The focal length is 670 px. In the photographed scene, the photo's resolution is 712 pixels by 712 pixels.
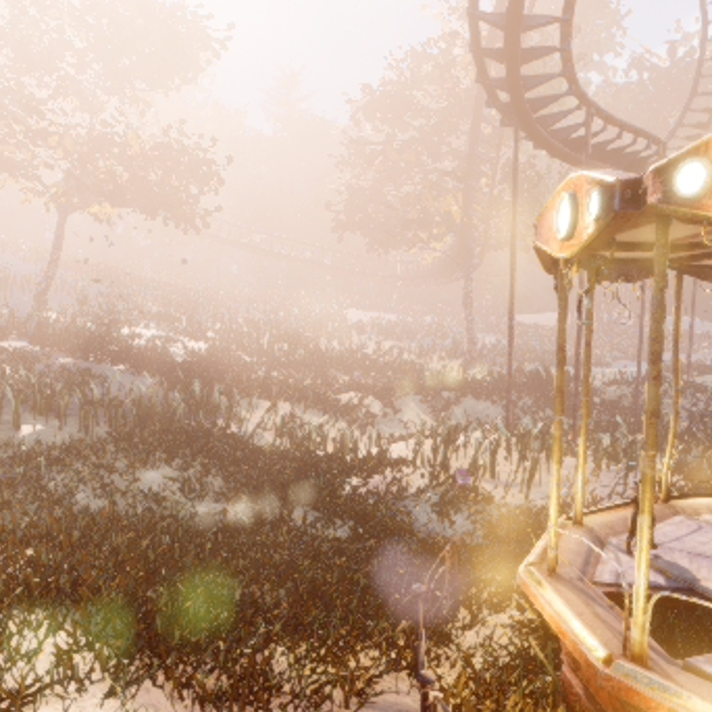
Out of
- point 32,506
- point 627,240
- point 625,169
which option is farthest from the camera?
point 625,169

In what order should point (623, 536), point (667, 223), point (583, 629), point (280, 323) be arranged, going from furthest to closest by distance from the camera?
point (280, 323) → point (623, 536) → point (583, 629) → point (667, 223)

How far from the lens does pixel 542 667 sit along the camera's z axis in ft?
24.9

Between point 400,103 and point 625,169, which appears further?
point 400,103

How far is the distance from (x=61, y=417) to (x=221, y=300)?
1551 inches

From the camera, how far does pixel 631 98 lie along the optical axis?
80140mm

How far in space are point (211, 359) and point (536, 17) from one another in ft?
63.1

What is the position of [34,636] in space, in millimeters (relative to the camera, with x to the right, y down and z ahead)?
(-2962, 2595, 5891)

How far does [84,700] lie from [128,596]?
5.47 feet

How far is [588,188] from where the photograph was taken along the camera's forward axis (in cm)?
538

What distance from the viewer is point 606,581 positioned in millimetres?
6804

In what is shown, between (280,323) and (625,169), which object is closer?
(625,169)

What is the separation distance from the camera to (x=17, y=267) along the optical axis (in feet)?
156

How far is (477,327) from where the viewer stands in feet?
233

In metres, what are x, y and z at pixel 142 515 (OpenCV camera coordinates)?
(-3.39, 2.57, 10.37)

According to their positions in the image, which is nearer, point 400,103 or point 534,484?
point 534,484

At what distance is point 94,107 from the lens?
34264mm

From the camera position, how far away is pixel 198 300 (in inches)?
1953

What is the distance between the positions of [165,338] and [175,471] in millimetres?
21662

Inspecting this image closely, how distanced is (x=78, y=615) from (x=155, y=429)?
35.8 feet

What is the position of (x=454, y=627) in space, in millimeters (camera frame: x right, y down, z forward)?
(1436, 3975, 9263)

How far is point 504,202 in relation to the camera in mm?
36452

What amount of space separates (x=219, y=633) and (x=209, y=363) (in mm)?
23161
